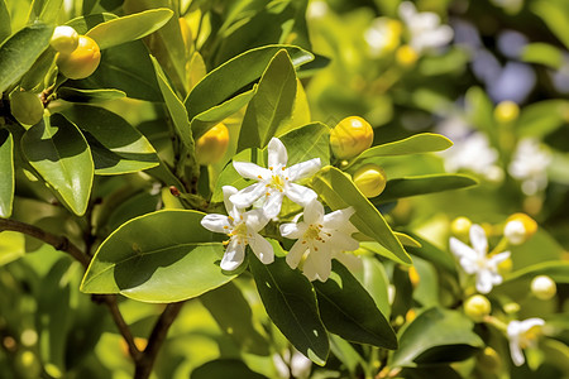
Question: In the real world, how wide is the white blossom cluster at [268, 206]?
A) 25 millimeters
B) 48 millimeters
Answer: B)

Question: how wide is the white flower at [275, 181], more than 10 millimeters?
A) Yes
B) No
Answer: A)

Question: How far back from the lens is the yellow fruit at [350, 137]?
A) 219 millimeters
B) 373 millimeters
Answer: B)

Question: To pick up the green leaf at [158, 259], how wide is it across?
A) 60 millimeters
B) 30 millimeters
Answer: B)

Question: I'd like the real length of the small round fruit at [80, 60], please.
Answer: 15 millimeters

